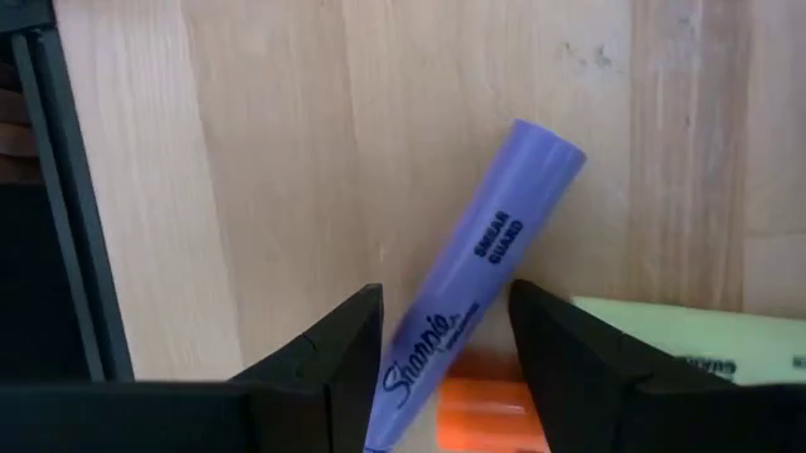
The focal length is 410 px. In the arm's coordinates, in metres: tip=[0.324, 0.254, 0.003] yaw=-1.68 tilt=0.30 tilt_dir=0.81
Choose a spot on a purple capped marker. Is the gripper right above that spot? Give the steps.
Purple capped marker: pixel (472, 296)
Going straight down, the gripper lands at: (444, 297)
Offset right in the image ≈ 0.009 m
Offset up in the image ≈ 0.005 m
Image right, in the arm's axes = (cos(yaw), sin(yaw)) = (cos(-1.68), sin(-1.68)) = (-0.109, -0.994)
Image up, in the arm's axes = (-sin(yaw), cos(yaw)) = (0.994, -0.109)
Move = offset right × image right + offset up × image up = 0.009 × (-0.109, -0.994) + 0.005 × (0.994, -0.109) = (0.004, -0.009) m
Target = tip + move = (0.324, 0.254) + (0.004, -0.009) = (0.328, 0.245) m
Distance to move = √(0.004² + (-0.009)²) = 0.010 m
Lined up (within 0.02 m)? 0.010 < 0.02, so yes
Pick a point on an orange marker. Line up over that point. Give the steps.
Orange marker: pixel (485, 405)
Going straight down, the gripper lands at: (444, 297)
Offset right in the image ≈ 0.013 m
Offset up in the image ≈ -0.025 m
Image right, in the arm's axes = (cos(yaw), sin(yaw)) = (cos(-1.68), sin(-1.68)) = (-0.109, -0.994)
Image up, in the arm's axes = (-sin(yaw), cos(yaw)) = (0.994, -0.109)
Move = offset right × image right + offset up × image up = 0.013 × (-0.109, -0.994) + (-0.025) × (0.994, -0.109) = (-0.026, -0.010) m
Target = tip + move = (0.324, 0.254) + (-0.026, -0.010) = (0.298, 0.244) m
Distance to move = √((-0.026)² + (-0.010)²) = 0.028 m
Lined up to begin with (within 0.02 m)? 0.028 ≥ 0.02, so no
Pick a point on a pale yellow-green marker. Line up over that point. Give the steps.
Pale yellow-green marker: pixel (688, 342)
Going straight down, the gripper lands at: (444, 297)
Offset right in the image ≈ 0.056 m
Offset up in the image ≈ -0.004 m
Image right, in the arm's axes = (cos(yaw), sin(yaw)) = (cos(-1.68), sin(-1.68)) = (-0.109, -0.994)
Image up, in the arm's axes = (-sin(yaw), cos(yaw)) = (0.994, -0.109)
Move = offset right × image right + offset up × image up = 0.056 × (-0.109, -0.994) + (-0.004) × (0.994, -0.109) = (-0.010, -0.055) m
Target = tip + move = (0.324, 0.254) + (-0.010, -0.055) = (0.314, 0.199) m
Distance to move = √((-0.010)² + (-0.055)²) = 0.056 m
Lined up to begin with (within 0.02 m)? 0.056 ≥ 0.02, so no
